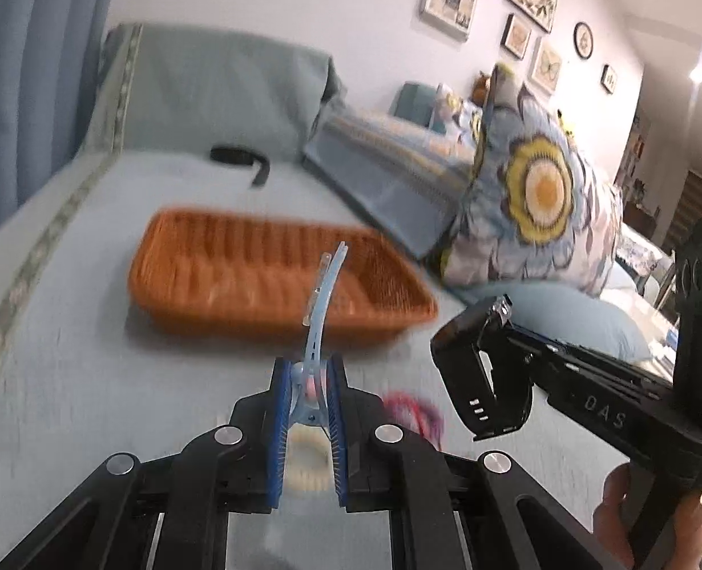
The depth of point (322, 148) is 109 cm.
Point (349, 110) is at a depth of 110 cm.
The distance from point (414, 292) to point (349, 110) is 94 cm.
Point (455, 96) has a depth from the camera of 126 cm.
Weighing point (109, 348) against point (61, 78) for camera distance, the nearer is point (109, 348).
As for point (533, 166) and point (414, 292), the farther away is point (533, 166).
